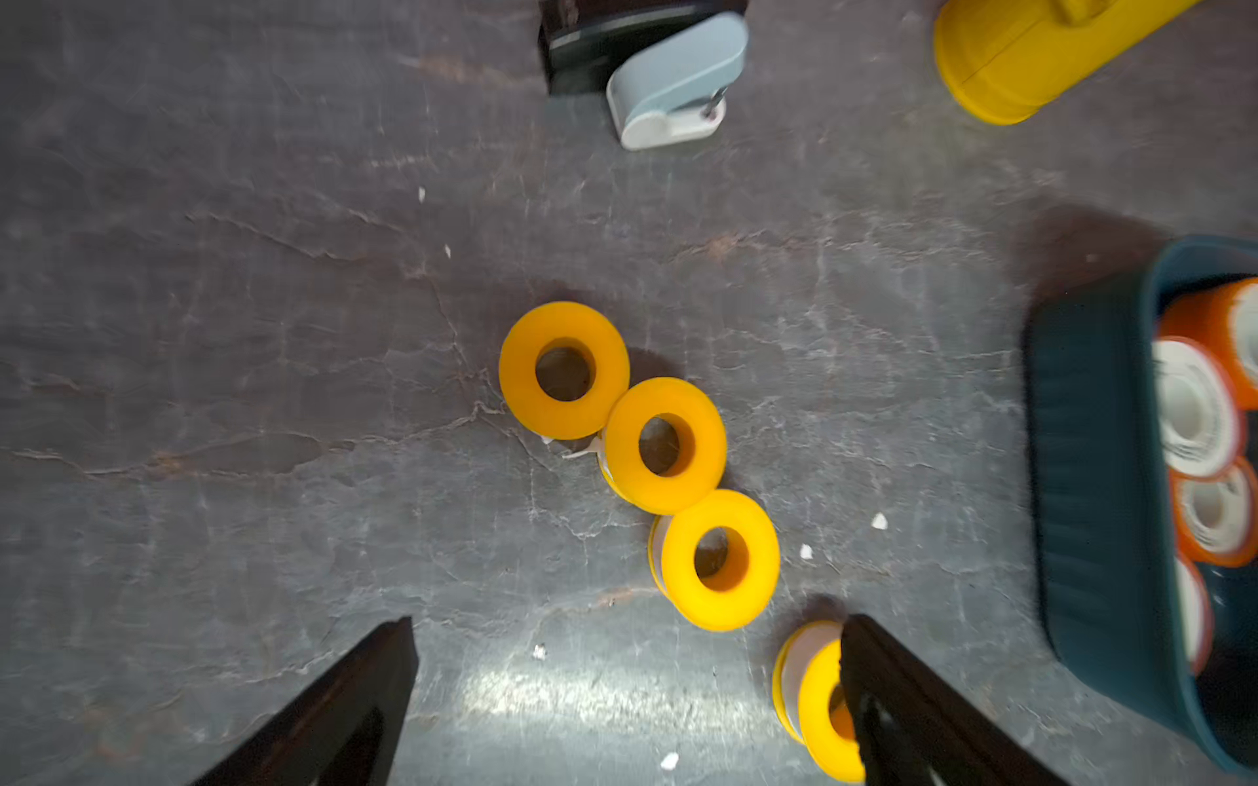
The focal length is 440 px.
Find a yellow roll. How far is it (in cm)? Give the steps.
Pixel: (561, 325)
Endpoints: (564, 302), (564, 439)
Span in the image = 439 - 302 = 137 px
Actual span ≈ 5.7 cm
Depth = focal length × actual span / span in the image = 440 × 5.7 / 137 = 18.3 cm
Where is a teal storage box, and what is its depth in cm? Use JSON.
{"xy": [1098, 470], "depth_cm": 23.0}
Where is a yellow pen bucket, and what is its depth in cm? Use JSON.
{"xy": [1015, 50], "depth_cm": 25.5}
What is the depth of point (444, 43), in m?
0.225
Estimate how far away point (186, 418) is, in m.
0.184
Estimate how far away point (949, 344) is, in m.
0.269
